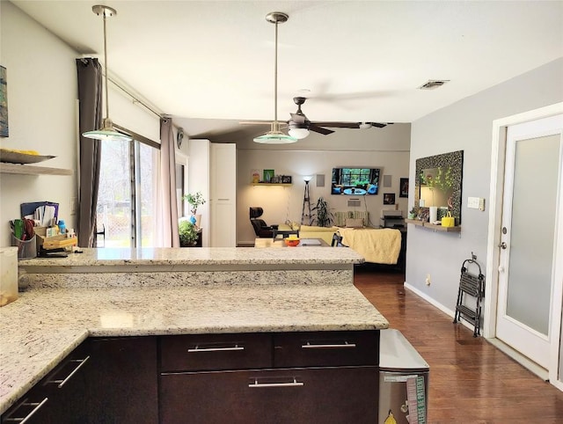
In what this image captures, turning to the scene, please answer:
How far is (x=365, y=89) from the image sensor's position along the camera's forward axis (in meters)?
3.38

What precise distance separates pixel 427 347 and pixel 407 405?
1764 mm

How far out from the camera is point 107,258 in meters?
1.86

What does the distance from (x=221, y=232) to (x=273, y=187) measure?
1.88m

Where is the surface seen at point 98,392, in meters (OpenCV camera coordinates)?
(-0.69, 0.68, 1.31)

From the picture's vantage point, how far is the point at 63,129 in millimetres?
2336

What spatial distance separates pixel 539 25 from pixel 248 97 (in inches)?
99.2

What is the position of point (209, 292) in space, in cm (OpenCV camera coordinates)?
(-36, 41, 177)

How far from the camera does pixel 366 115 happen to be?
4617mm

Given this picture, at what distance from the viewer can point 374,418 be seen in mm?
1419

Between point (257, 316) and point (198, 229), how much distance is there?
16.9 feet

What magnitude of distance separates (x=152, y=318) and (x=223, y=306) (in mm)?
299

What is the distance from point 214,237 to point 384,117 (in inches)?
174

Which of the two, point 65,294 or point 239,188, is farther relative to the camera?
point 239,188

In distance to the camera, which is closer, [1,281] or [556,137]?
[1,281]

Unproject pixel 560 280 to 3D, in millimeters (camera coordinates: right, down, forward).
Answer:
(1991, 486, 2504)

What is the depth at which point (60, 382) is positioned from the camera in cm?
114

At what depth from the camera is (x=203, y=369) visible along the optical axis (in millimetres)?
1354

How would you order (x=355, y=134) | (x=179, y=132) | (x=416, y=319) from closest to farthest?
(x=416, y=319) < (x=179, y=132) < (x=355, y=134)

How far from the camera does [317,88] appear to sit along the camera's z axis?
337cm

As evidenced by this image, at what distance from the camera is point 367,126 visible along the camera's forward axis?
18.7 ft

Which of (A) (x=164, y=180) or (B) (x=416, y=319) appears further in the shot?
(A) (x=164, y=180)

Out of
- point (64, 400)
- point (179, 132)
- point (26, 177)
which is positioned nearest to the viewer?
point (64, 400)
